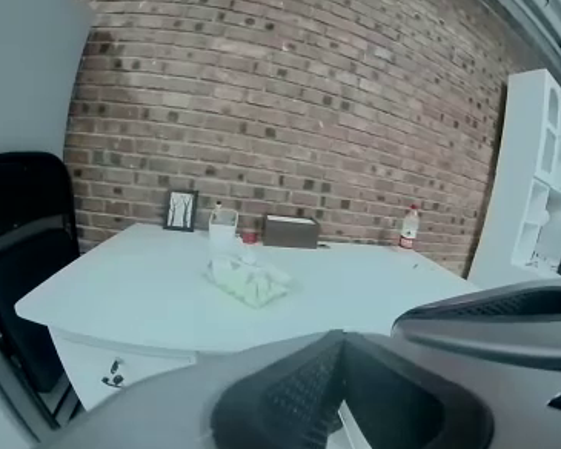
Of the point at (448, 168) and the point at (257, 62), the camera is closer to the point at (257, 62).
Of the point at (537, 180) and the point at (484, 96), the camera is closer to the point at (537, 180).
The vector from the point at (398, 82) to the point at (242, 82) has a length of 681 mm.
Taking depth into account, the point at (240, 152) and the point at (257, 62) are 352 mm apart.
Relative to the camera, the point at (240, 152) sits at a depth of 867 mm.
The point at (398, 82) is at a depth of 850 mm.
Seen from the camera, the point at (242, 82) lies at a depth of 800 mm.
